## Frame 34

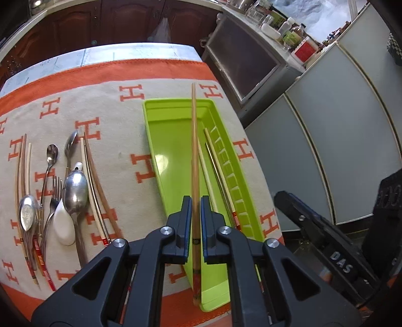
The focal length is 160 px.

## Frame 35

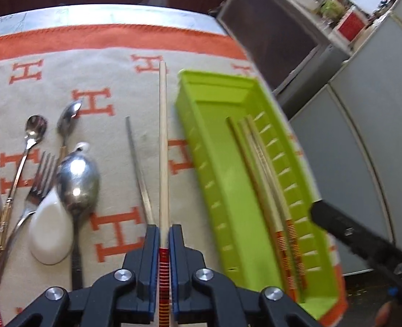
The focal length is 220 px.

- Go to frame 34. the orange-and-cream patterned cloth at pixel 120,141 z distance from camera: 21.4 cm
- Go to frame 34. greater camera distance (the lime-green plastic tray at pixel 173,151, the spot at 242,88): The spot at 242,88
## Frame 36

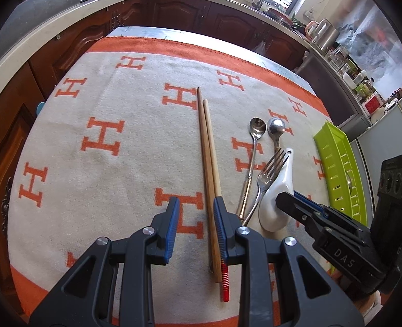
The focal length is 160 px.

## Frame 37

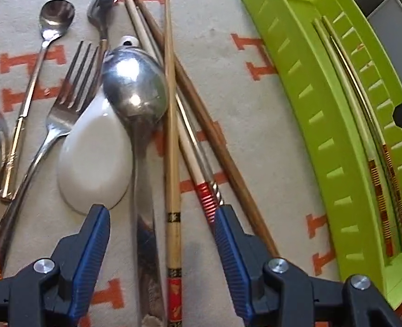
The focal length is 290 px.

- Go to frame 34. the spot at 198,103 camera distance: 24.5 cm
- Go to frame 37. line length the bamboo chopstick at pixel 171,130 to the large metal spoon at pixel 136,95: 2.8 cm
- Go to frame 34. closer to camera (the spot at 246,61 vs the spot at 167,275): The spot at 167,275
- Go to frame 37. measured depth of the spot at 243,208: 17.4 cm
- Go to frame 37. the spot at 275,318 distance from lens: 6.7 cm
